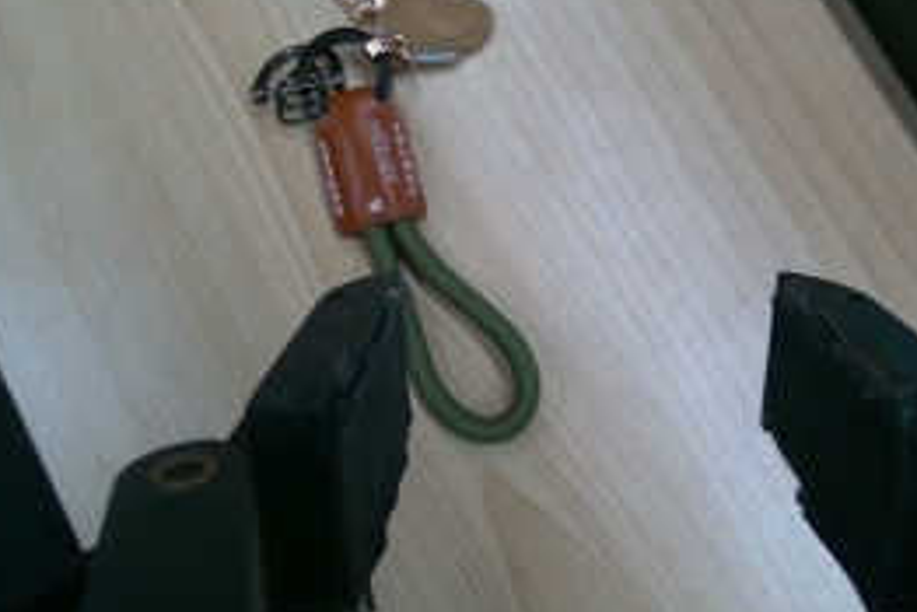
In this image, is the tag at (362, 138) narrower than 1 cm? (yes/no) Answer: no
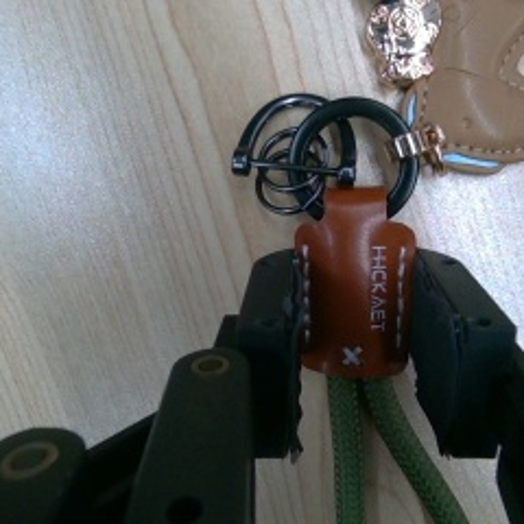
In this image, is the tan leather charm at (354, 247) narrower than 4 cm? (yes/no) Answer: yes
